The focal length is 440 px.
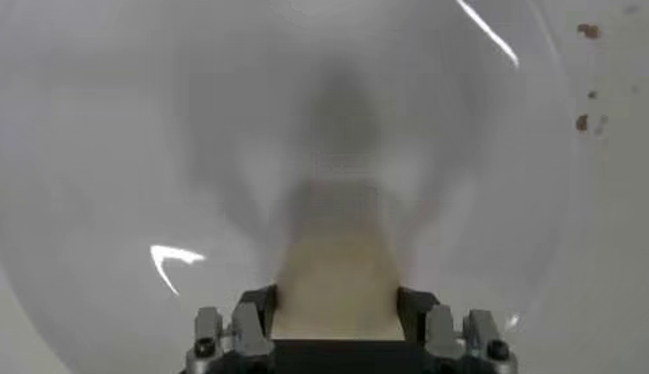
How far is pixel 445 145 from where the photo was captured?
0.879ft

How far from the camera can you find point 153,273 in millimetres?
251

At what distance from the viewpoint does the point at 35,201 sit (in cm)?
22.9

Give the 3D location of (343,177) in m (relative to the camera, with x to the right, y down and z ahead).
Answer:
(0.011, -0.005, 0.261)

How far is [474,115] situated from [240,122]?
13.8 centimetres

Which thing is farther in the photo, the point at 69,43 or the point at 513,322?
the point at 513,322

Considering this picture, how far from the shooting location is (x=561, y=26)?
27.5cm

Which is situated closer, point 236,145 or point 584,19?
point 236,145

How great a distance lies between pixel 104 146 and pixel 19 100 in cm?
4.5

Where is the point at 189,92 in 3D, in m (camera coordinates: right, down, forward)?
(-0.075, -0.052, 0.243)

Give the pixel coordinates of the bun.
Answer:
(335, 274)

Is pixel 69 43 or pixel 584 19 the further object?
pixel 584 19

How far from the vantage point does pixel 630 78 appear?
0.28 metres

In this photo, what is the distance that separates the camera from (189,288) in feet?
0.83

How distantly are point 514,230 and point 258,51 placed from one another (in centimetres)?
18.9

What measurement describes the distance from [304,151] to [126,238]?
112mm

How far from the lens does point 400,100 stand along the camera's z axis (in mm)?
262

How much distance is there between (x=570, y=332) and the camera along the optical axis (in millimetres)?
293
